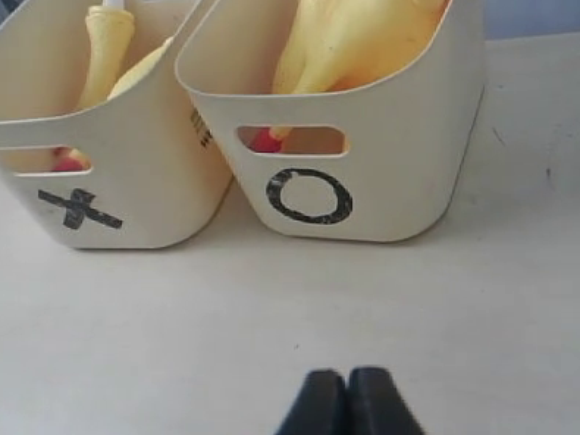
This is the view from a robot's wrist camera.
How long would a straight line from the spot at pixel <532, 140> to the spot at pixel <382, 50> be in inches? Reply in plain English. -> roughly 6.5 in
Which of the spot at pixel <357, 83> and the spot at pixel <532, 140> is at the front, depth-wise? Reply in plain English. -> Looks like the spot at pixel <357, 83>.
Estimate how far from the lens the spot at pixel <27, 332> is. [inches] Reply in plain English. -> It's about 22.6 in away.
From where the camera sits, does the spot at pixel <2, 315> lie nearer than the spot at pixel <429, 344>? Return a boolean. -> False
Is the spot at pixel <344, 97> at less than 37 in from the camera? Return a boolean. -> True
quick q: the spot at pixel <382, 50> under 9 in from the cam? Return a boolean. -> False
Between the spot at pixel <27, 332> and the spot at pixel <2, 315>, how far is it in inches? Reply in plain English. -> About 1.5 in apart.
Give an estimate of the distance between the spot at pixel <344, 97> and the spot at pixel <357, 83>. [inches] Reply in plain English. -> It's about 2.7 in.
